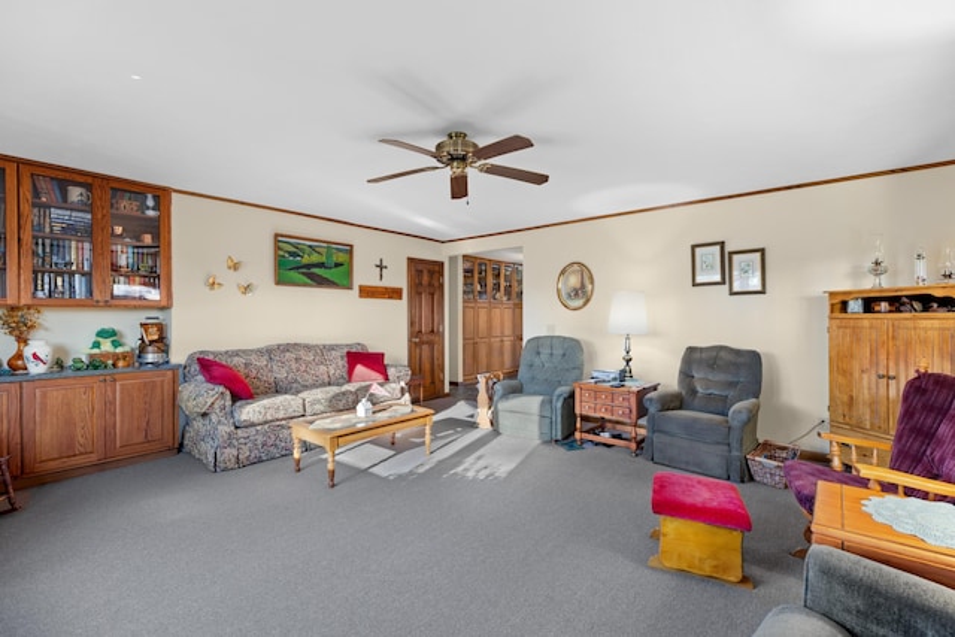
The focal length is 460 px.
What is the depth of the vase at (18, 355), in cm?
369.1
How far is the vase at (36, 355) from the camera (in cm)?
367.0
